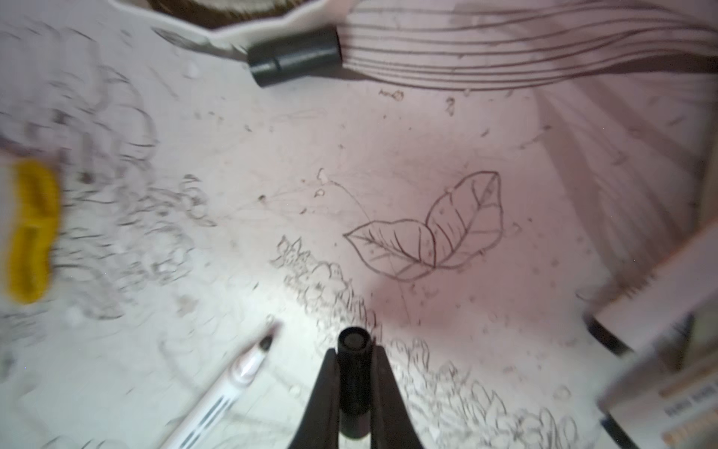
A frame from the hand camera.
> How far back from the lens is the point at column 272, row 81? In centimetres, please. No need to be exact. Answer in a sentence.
The camera sees the point at column 272, row 81 at a depth of 10 cm.
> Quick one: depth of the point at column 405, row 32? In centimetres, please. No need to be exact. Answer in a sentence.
The point at column 405, row 32 lies at roughly 10 cm from the camera.
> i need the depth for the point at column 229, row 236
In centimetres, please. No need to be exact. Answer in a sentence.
The z-distance from the camera to the point at column 229, row 236 is 12 cm.
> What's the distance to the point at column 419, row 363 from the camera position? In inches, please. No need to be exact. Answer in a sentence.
In camera coordinates, the point at column 419, row 363 has a depth of 5 in.
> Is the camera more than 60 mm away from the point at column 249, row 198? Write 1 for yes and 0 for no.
1
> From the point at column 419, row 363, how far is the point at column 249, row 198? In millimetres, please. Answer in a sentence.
The 3D distance between the point at column 419, row 363 and the point at column 249, row 198 comes to 104 mm.
